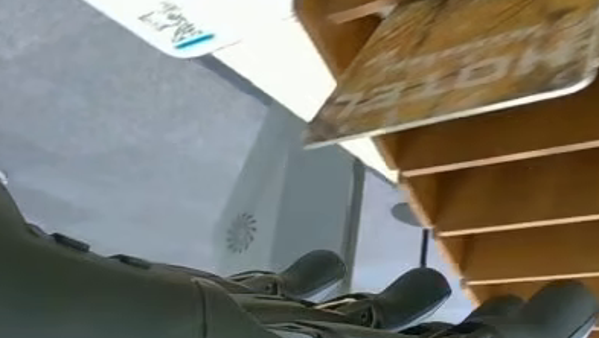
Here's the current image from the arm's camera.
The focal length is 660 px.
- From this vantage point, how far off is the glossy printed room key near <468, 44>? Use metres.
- About 0.121 m.
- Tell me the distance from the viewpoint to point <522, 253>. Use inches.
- Somewhere near 8.6 in.
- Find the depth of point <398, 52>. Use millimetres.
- Somewhere near 137 mm.
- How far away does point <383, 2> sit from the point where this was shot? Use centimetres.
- Somewhere near 16.5 cm.
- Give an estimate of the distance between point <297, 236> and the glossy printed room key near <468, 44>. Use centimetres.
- About 123.7 cm apart.
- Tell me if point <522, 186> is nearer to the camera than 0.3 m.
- yes
